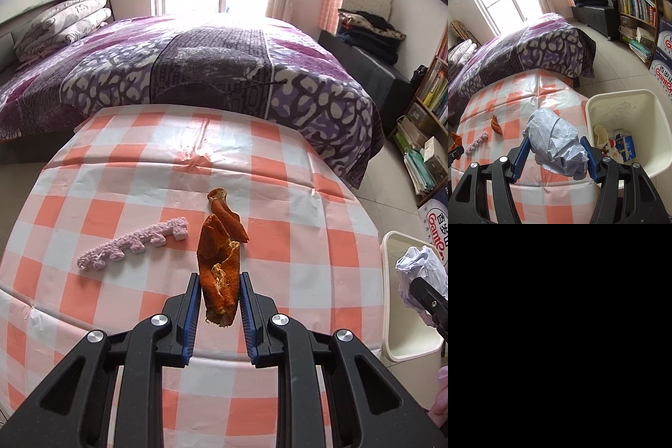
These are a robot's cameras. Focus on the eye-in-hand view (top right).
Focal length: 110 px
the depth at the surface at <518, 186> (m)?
0.186 meters
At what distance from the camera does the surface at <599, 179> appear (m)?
0.059 meters
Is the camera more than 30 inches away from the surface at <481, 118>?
no
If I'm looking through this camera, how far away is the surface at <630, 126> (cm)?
37.6 centimeters
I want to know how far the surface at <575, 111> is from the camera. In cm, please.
25.1 centimeters
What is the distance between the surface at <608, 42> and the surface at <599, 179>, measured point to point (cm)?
122.6 centimeters
